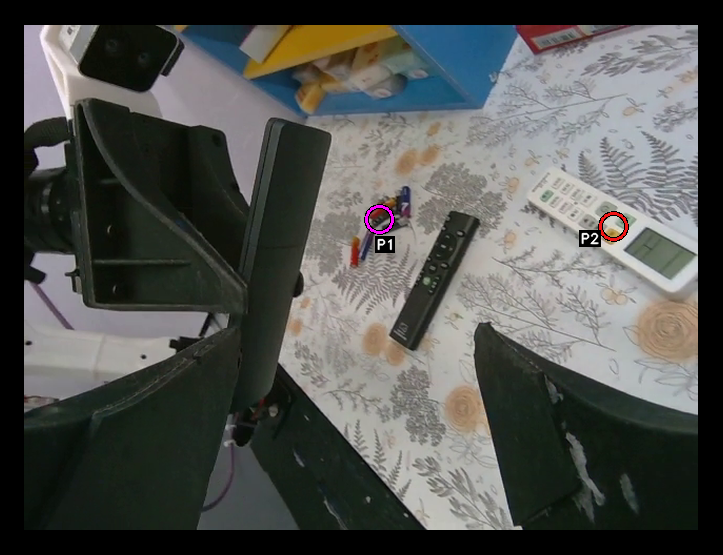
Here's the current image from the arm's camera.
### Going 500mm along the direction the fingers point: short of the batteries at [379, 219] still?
nope

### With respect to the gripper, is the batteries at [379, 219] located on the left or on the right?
right

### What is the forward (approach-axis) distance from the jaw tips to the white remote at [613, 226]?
146mm

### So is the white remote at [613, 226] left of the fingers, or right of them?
right

